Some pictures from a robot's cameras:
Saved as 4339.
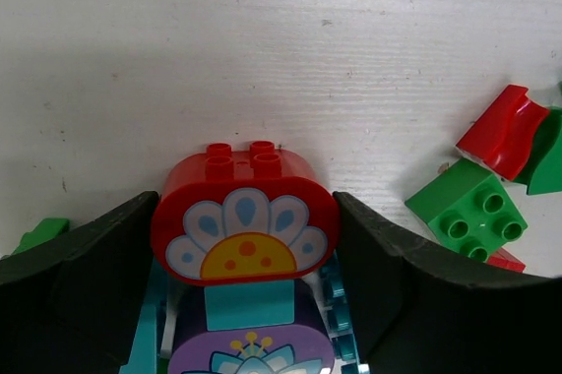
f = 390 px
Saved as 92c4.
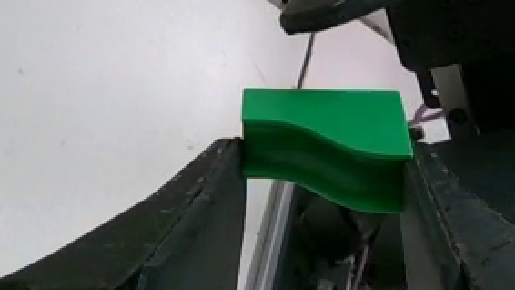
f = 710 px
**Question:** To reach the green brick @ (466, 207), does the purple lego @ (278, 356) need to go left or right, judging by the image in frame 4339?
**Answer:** right

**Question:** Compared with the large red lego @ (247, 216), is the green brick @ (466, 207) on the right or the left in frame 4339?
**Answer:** right

